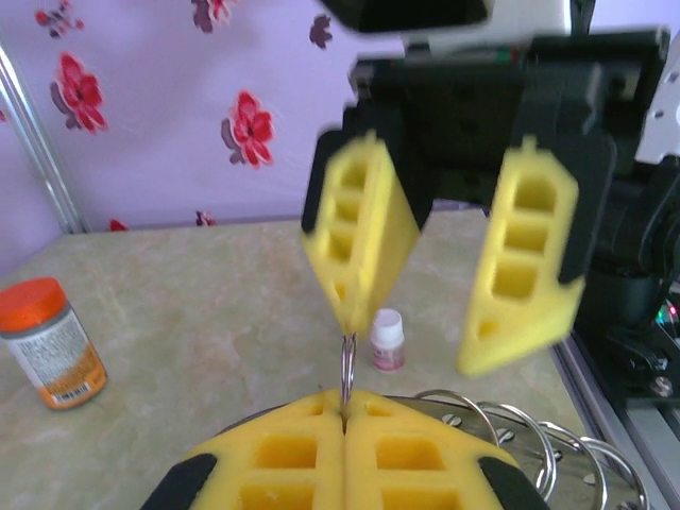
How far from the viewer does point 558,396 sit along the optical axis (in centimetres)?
32.0

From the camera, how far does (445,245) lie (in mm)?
545

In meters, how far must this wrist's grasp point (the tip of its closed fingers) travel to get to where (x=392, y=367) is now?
0.274

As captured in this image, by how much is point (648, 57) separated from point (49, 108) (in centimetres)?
81.1

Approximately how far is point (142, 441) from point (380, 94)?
0.323m

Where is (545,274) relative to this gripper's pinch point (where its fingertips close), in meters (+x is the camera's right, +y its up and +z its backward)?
(0.051, 0.025, -0.010)

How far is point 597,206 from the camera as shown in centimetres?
10.2

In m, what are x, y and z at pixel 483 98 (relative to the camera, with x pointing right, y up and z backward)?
(0.044, 0.048, -0.127)

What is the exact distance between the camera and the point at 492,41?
132 millimetres

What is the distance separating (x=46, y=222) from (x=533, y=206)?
821 mm

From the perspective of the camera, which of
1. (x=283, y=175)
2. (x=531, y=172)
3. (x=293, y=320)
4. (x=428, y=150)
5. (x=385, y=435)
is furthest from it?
(x=283, y=175)

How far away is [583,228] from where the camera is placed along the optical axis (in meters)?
0.103

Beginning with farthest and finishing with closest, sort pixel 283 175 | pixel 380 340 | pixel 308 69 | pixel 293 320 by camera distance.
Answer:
1. pixel 283 175
2. pixel 308 69
3. pixel 293 320
4. pixel 380 340

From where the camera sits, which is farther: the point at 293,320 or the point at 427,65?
the point at 293,320

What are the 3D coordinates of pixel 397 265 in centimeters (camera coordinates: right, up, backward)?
(2.2, -0.4, -15.9)

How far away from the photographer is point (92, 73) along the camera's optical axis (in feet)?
2.100

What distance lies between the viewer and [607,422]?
0.973ft

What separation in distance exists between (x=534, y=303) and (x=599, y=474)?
223 mm

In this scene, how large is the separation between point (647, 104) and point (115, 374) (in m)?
0.443

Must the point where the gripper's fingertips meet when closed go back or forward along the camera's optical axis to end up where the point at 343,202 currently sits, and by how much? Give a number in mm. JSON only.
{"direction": "forward", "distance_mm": 42}

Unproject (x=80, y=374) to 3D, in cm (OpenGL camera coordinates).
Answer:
(-22.4, -10.3, -35.7)

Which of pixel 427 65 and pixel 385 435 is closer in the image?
pixel 385 435

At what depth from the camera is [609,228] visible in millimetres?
304

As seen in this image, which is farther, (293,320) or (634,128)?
(293,320)

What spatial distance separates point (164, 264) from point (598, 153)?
579mm

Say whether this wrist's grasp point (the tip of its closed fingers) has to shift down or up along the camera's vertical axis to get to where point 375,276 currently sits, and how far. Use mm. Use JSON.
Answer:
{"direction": "up", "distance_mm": 23}

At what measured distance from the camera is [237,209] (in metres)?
0.732
